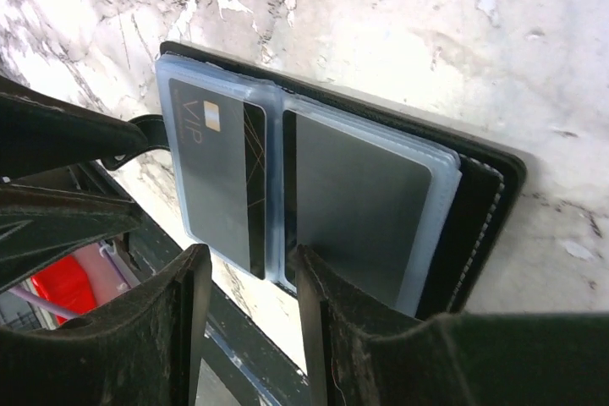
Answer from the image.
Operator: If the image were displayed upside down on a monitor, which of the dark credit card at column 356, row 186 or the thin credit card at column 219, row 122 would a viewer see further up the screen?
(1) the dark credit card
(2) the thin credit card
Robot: (1) the dark credit card
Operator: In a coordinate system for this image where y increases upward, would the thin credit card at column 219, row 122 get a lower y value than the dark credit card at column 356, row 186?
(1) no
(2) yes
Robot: (1) no
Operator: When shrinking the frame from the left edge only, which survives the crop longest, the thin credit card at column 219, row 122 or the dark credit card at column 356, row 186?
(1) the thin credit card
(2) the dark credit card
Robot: (2) the dark credit card
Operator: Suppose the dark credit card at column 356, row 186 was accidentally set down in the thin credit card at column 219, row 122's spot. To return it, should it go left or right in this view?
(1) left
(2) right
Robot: (2) right
